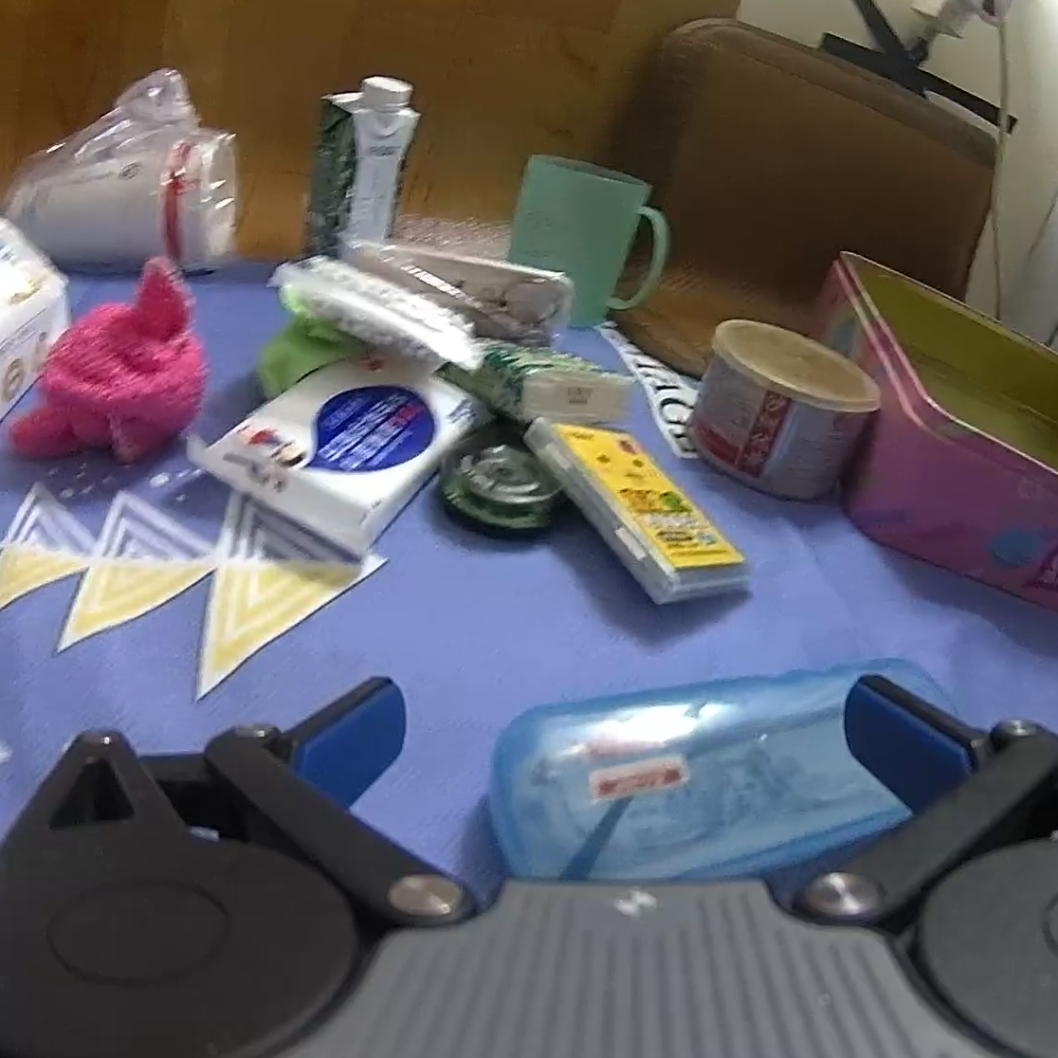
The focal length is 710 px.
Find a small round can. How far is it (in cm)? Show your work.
Location: (779, 410)
Edge pixels: (704, 375), (854, 450)
Size in the image = sqrt((854 - 704)**2 + (450 - 375)**2) = 168 px
Actual size ~ 7.9 cm
Depth = focal length * actual size / size in the image = 710 * 7.9 / 168 = 33.4 cm
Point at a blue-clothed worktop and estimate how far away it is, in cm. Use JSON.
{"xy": [523, 618], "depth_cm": 22.1}
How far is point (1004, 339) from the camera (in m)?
0.529
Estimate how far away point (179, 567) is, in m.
0.189
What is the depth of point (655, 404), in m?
0.362
